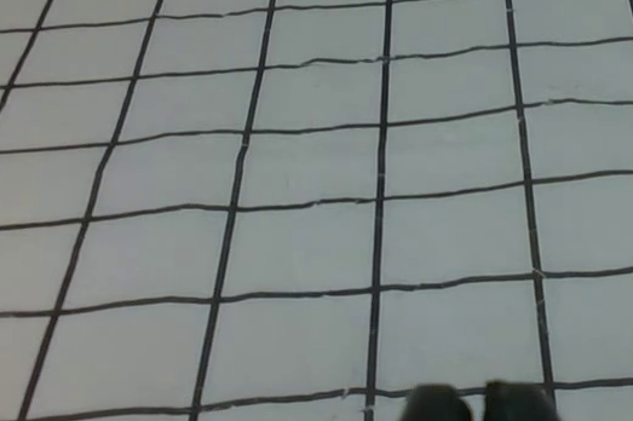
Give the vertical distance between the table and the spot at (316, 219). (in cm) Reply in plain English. It's 0.0 cm up.
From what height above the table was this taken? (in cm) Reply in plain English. It's 23.3 cm up.
